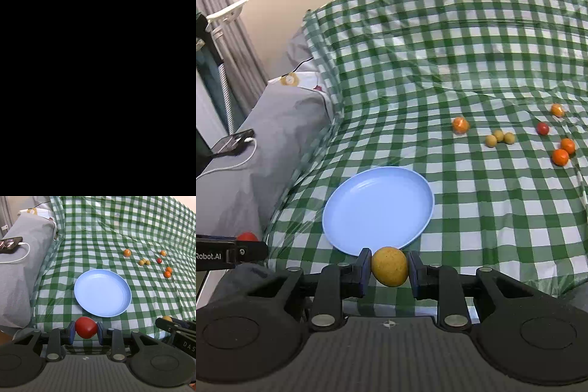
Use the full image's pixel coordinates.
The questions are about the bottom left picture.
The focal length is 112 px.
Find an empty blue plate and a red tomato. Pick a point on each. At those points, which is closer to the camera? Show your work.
Empty blue plate: pixel (102, 292), depth ~ 38.1 cm
Red tomato: pixel (86, 329), depth ~ 12.9 cm
Depths: 12.9 < 38.1
Answer: red tomato
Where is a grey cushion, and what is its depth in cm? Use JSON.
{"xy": [6, 280], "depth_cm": 22.6}
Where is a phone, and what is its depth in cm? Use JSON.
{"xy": [2, 245], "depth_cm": 25.2}
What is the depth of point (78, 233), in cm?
57.9
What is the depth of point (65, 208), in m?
0.48
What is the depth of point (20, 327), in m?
0.26
